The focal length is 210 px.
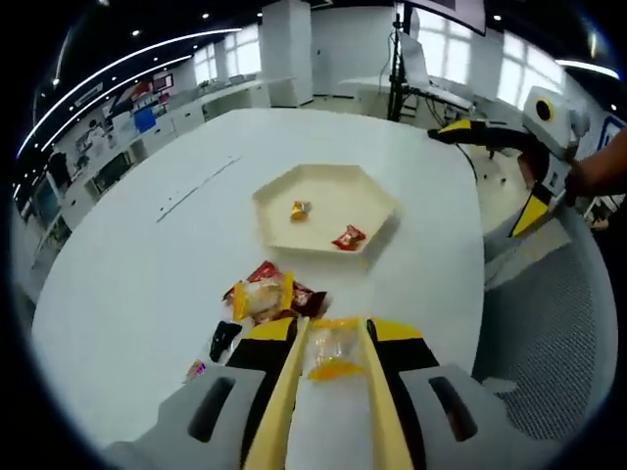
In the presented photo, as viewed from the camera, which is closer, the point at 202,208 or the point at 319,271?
the point at 319,271

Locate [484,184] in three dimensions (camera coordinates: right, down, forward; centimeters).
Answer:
(168.2, -51.3, 174.6)

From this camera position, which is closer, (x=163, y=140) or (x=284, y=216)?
(x=284, y=216)

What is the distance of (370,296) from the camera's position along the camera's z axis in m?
0.23

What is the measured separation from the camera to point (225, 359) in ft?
0.56

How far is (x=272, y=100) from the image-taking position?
3.67 metres

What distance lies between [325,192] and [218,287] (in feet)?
0.76

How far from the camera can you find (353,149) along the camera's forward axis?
48.9 centimetres

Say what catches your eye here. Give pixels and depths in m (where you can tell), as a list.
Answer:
- yellow snack packet (334, 352)
- hexagonal tray (377, 200): 0.324 m

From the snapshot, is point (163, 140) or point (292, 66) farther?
point (292, 66)

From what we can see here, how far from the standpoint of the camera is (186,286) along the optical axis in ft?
0.77

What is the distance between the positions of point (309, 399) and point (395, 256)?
20.5 centimetres

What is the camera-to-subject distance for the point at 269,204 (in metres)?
0.33

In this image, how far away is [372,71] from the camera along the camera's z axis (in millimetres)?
3336

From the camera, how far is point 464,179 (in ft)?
1.33

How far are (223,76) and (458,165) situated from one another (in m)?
5.95

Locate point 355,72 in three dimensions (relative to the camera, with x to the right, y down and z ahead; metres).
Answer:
(0.555, -3.437, 3.492)

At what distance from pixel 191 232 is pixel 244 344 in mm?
310
